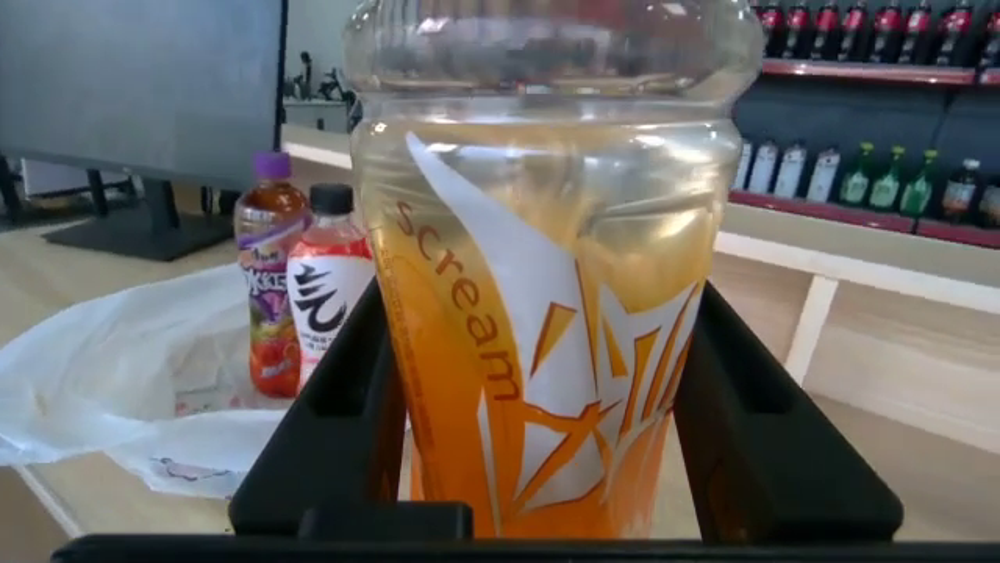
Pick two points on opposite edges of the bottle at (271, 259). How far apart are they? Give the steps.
Physical size ≈ 21.4 cm
Edges: (271, 154), (271, 396)
Size in the image = 396 - 154 = 242 px
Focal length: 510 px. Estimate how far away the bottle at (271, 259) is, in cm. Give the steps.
Depth = focal length × physical size / size in the image = 510 × 21.4 / 242 = 45.1 cm
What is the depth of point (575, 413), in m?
0.082
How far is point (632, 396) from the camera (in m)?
0.085
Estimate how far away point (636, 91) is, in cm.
7.2
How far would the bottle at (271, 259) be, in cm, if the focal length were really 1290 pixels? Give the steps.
Depth = focal length × physical size / size in the image = 1290 × 21.4 / 242 = 114.1 cm
